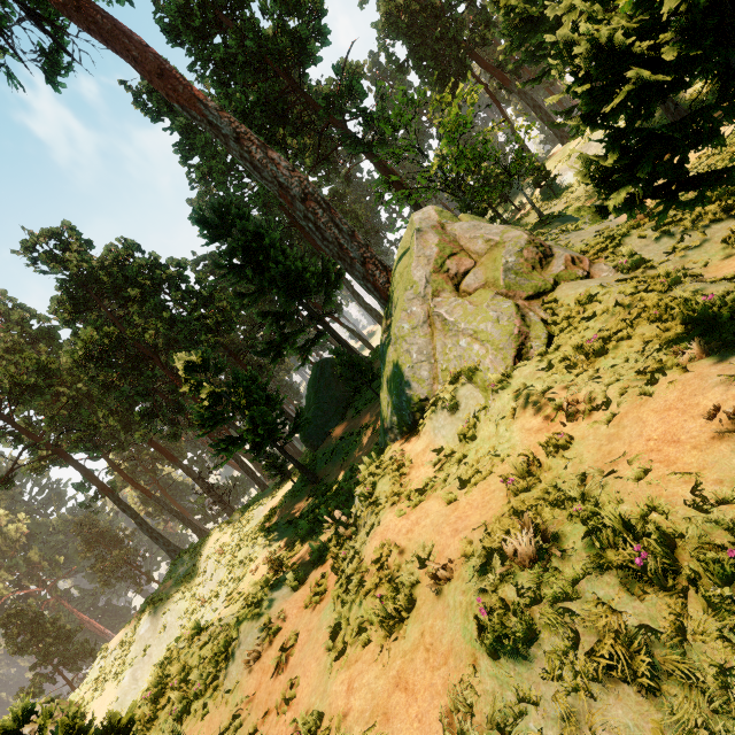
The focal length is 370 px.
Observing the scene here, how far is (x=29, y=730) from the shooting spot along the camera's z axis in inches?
833

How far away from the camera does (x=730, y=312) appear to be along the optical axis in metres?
5.29

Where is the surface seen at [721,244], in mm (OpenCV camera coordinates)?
(7302, -2544, 7574)

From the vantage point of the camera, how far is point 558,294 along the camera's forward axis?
8672mm

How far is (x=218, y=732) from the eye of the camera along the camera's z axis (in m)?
7.72

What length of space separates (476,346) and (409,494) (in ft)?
11.8

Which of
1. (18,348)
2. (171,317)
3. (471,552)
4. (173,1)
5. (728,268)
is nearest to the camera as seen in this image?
(471,552)

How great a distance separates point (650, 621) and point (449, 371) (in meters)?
6.57

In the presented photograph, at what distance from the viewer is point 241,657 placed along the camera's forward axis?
8.76 metres

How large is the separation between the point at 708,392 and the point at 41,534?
105 m

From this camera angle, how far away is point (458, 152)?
21.3 meters

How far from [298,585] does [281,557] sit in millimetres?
3568

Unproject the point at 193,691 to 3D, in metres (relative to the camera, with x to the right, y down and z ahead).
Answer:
(-4.25, 7.93, 8.98)

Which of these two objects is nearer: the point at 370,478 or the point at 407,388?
the point at 370,478

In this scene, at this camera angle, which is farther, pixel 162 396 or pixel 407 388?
pixel 162 396

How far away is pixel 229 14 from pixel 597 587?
115 feet

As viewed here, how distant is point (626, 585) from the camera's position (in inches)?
125

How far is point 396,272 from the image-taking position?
13.9 m

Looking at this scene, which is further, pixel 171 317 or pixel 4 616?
pixel 4 616

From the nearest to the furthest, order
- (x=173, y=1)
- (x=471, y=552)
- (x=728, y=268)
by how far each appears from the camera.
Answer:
(x=471, y=552) < (x=728, y=268) < (x=173, y=1)

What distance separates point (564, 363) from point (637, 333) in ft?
3.95

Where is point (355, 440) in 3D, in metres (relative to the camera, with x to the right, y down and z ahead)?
(-0.57, 3.45, 17.39)

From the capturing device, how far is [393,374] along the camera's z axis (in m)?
11.1
